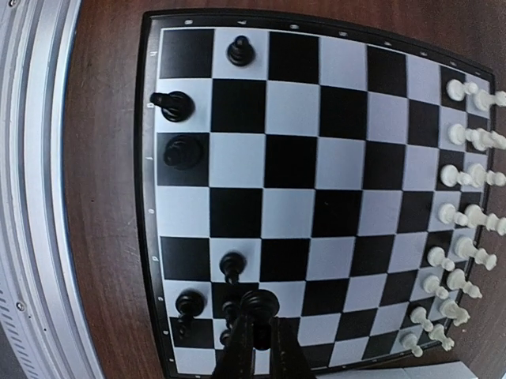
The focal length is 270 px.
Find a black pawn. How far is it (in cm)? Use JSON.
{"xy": [239, 51], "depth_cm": 13.4}
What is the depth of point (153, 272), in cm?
16.2
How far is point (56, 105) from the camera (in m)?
0.149
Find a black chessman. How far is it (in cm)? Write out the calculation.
Location: (232, 264)
Endpoints: (220, 262), (242, 272)
Size in pixels = sqrt((242 - 220)^2 + (272 - 262)^2) = 24 px
Actual size ≈ 1.5 cm
Depth = focal length * actual size / size in pixels = 270 * 1.5 / 24 = 16.9 cm
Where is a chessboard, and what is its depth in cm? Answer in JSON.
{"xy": [311, 178], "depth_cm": 15.8}
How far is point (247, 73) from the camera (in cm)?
14.4
